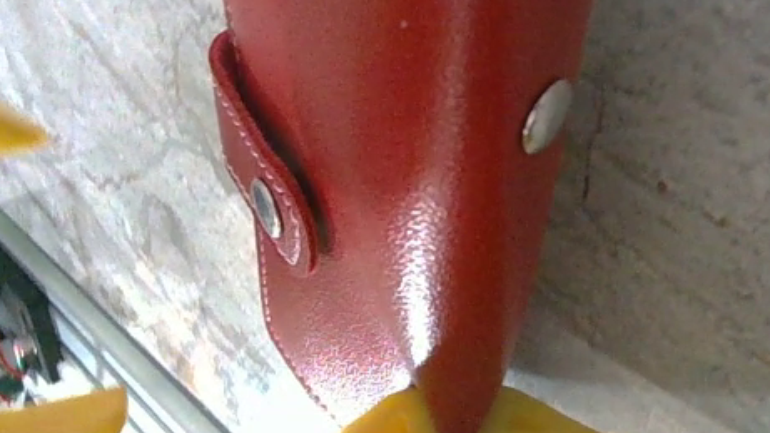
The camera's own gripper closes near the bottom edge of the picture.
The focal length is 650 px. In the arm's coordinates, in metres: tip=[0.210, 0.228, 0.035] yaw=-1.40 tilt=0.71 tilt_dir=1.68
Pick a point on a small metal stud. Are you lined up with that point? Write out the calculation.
Small metal stud: pixel (545, 121)
Spot straight below the gripper: (548, 346)
Offset right in the image: about 0.016 m
Offset up in the image: about 0.050 m
Image right, in the arm's axes = (cos(yaw), sin(yaw)) = (cos(-1.40), sin(-1.40)) = (0.170, -0.985)
Image up, in the arm's axes = (-sin(yaw), cos(yaw)) = (0.985, 0.170)
Move = offset right * image right + offset up * image up = 0.016 * (0.170, -0.985) + 0.050 * (0.985, 0.170) = (0.052, -0.007) m
Target = tip + move = (0.210, 0.228) + (0.052, -0.007) = (0.262, 0.221) m
Distance to move = sqrt(0.052^2 + (-0.007)^2) = 0.052 m
Lined up (within 0.02 m)? 0.052 >= 0.02, so no
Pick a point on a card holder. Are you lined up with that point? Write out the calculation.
Card holder: pixel (398, 56)
Spot straight below the gripper: (548, 346)
Offset right in the image: about 0.003 m
Offset up in the image: about 0.055 m
Image right, in the arm's axes = (cos(yaw), sin(yaw)) = (cos(-1.40), sin(-1.40)) = (0.170, -0.985)
Image up, in the arm's axes = (-sin(yaw), cos(yaw)) = (0.985, 0.170)
Move = offset right * image right + offset up * image up = 0.003 * (0.170, -0.985) + 0.055 * (0.985, 0.170) = (0.055, 0.006) m
Target = tip + move = (0.210, 0.228) + (0.055, 0.006) = (0.265, 0.234) m
Distance to move = sqrt(0.055^2 + 0.006^2) = 0.055 m
Lined up (within 0.02 m)? 0.055 >= 0.02, so no
